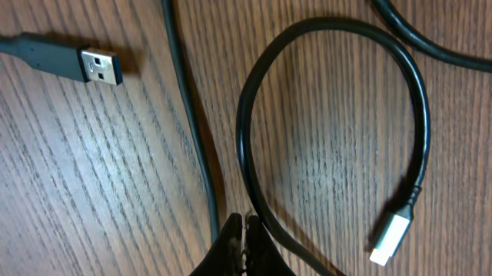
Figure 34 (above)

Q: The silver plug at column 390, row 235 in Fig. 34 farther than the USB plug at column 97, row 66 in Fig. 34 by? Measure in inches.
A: About 1.0 inches.
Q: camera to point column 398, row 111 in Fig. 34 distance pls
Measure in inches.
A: About 4.3 inches.
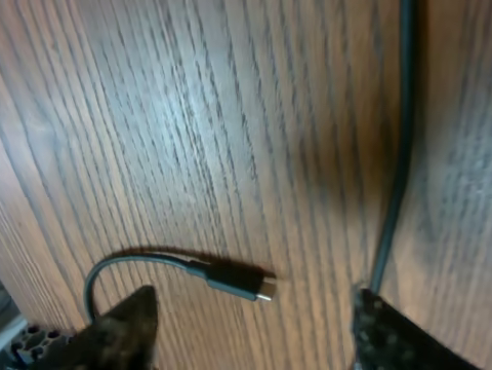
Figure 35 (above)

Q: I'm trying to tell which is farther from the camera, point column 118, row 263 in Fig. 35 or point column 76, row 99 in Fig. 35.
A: Point column 118, row 263 in Fig. 35.
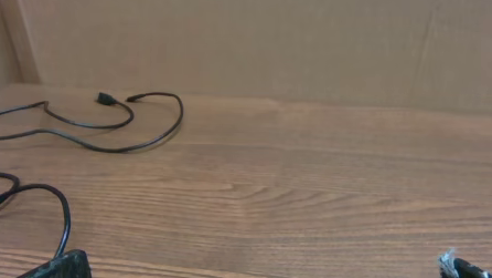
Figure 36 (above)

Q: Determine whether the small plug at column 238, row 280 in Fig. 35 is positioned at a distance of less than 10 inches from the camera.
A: Yes.
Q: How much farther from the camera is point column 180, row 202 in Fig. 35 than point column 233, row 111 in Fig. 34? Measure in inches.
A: 1.4 inches.
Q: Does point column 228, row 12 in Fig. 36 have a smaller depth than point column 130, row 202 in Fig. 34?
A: No.
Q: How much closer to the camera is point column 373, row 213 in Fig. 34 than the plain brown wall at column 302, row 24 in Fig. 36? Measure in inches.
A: 17.3 inches.
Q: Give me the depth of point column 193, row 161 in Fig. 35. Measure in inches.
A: About 5.2 inches.
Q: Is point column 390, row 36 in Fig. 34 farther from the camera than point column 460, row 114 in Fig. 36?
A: No.
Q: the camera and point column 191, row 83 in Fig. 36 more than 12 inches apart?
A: Yes.
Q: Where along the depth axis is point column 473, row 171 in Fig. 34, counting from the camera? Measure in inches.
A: About 4.6 inches.
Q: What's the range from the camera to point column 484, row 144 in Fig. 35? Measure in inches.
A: About 3.7 inches.
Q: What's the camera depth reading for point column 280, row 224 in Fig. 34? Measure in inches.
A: About 4.8 inches.
